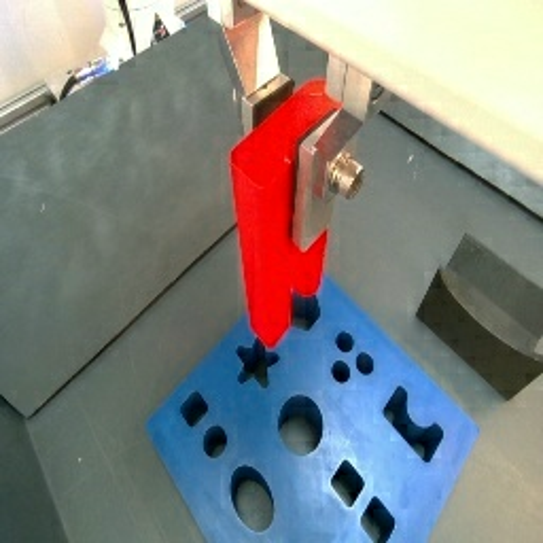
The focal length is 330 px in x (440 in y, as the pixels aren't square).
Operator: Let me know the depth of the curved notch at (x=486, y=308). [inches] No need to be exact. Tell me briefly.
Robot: Roughly 16 inches from the viewpoint.
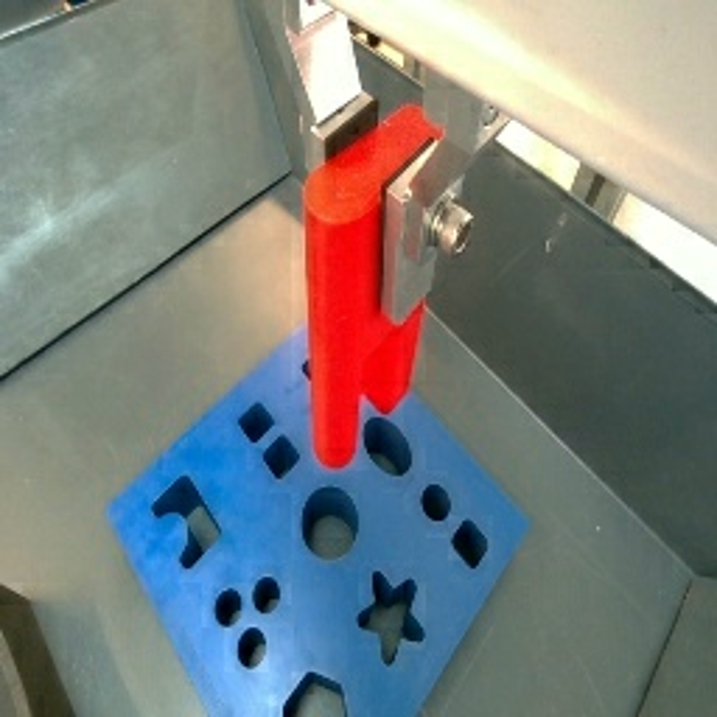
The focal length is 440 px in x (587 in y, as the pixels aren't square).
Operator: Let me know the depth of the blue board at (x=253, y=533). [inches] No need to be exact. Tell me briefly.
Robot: Roughly 13 inches from the viewpoint.
